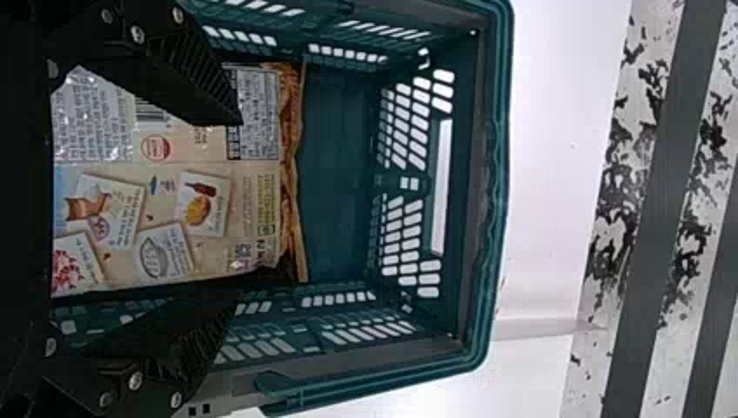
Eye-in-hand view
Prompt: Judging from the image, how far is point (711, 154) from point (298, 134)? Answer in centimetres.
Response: 243.6

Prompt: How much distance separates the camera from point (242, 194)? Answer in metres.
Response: 0.258

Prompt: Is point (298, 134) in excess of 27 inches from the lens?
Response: No

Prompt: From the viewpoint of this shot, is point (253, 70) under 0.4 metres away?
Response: Yes

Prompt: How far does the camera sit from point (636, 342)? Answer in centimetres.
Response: 185.7

